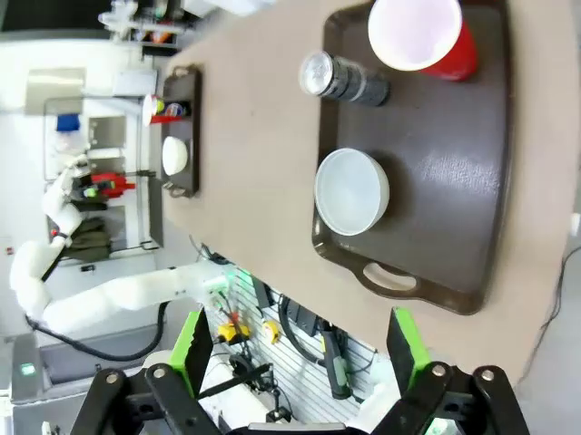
(1) Not the pixel distance, the real one: how far is the grey-blue bowl @ (x=351, y=192) from the spot at (x=536, y=42), in m? Roughly is fine. Format: JSON
Solution: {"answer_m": 0.3}
(2) If I'm looking through this camera, how far away is the grey-blue bowl @ (x=351, y=192), in m? Roughly is fine. Format: JSON
Solution: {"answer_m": 0.4}
(3) Distance of the spot at (x=52, y=412) from camera < 6.3 m? Format: JSON
Solution: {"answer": true}
(4) camera distance: the spot at (x=185, y=294) less than the spot at (x=130, y=220)? Format: JSON
Solution: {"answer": true}
